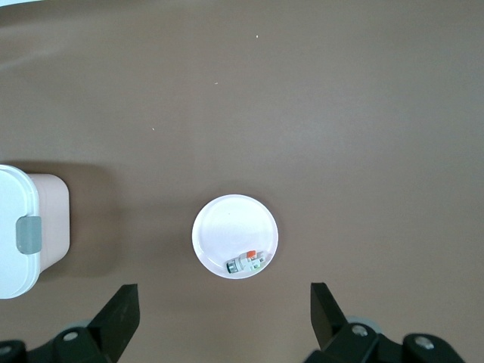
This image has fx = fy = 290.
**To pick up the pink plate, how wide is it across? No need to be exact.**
7 inches

